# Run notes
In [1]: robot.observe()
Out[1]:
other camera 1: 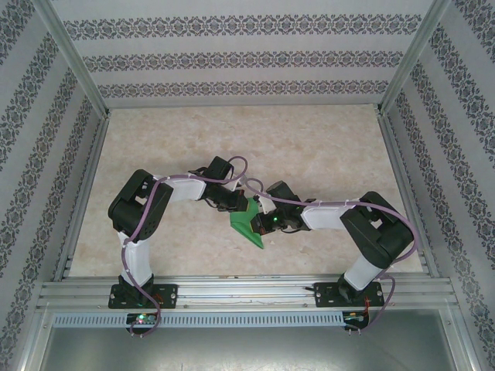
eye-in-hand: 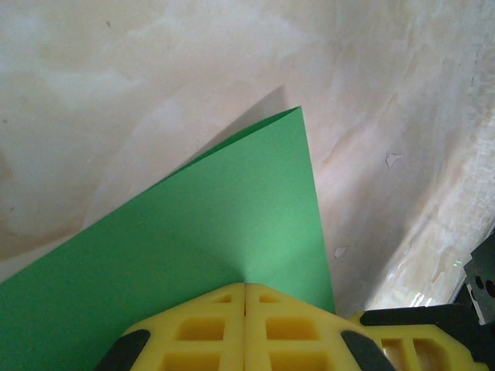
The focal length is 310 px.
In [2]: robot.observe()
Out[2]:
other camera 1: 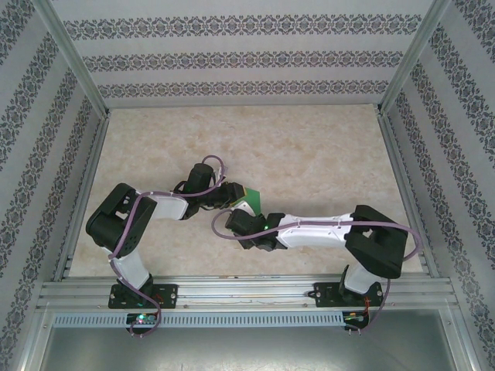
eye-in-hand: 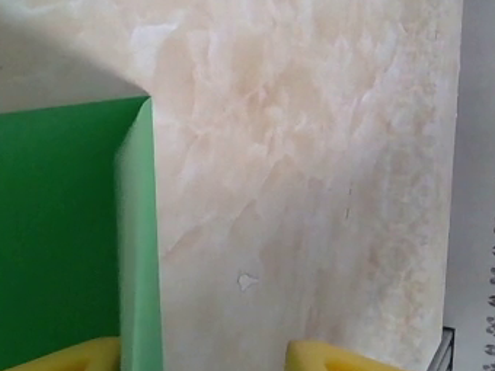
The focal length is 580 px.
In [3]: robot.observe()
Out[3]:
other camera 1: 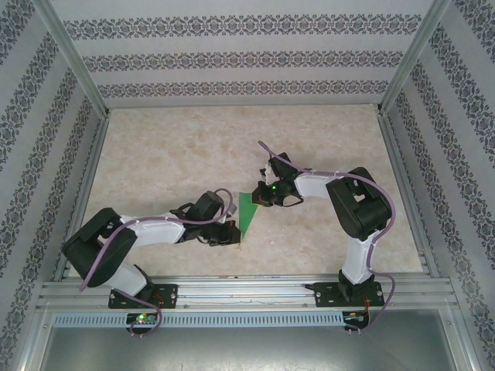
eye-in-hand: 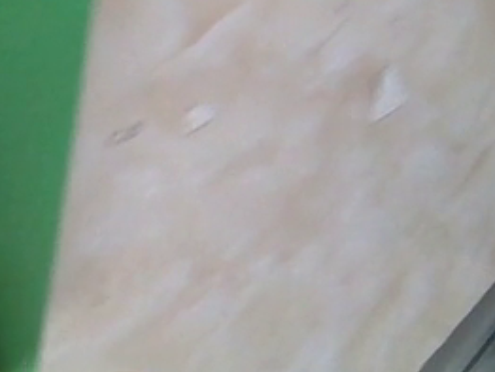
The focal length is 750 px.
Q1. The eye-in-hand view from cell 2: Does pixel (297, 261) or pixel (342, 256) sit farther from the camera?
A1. As for pixel (297, 261) and pixel (342, 256), the farther away is pixel (342, 256).

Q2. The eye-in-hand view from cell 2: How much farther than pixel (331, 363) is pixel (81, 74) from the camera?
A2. The distance from the camera to pixel (81, 74) minus the distance to pixel (331, 363) comes out to 4.9 cm.

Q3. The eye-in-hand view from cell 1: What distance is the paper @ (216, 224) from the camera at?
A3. Relative to the camera, the paper @ (216, 224) sits at a depth of 8.0 cm.

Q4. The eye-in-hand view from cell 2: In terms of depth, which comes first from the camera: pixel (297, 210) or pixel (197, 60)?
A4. Weighing pixel (297, 210) against pixel (197, 60) for camera distance, the nearer is pixel (197, 60).

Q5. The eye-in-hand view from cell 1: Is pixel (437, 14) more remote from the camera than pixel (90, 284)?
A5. Yes.

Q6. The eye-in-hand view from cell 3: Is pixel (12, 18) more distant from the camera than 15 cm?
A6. No.

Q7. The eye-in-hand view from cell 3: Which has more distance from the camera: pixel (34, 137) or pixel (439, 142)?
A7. Of the pair pixel (439, 142) and pixel (34, 137), the one farther out is pixel (439, 142).

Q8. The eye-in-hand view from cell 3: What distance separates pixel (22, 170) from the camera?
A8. The depth at pixel (22, 170) is 9.5 cm.

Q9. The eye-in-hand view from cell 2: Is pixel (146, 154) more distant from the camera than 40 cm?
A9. No.

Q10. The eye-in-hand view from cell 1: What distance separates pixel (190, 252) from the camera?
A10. Seen from the camera, pixel (190, 252) lies at a depth of 7.7 cm.

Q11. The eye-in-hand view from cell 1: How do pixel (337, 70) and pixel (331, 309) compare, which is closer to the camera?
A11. Between pixel (337, 70) and pixel (331, 309), the one more in the foreground is pixel (337, 70).

